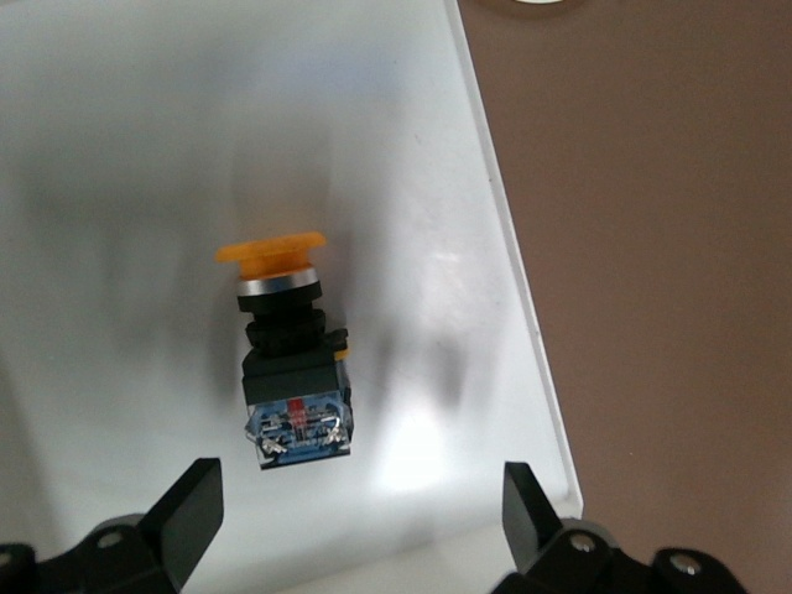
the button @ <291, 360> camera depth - 6.8 inches
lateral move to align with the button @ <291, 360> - left: 1.1 inches
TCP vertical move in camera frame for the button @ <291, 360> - up
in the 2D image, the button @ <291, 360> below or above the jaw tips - above
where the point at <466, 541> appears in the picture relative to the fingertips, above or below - below
